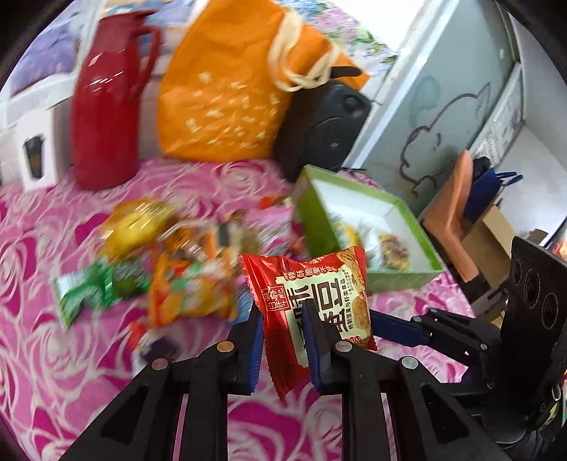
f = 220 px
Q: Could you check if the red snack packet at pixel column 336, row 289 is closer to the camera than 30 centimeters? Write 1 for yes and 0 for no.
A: 1
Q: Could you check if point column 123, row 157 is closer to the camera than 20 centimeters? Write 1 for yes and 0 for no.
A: 0
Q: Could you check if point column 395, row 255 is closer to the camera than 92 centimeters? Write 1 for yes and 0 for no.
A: 1
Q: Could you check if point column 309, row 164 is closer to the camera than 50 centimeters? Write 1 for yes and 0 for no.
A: 1
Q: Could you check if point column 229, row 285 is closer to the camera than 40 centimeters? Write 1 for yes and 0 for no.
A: 1
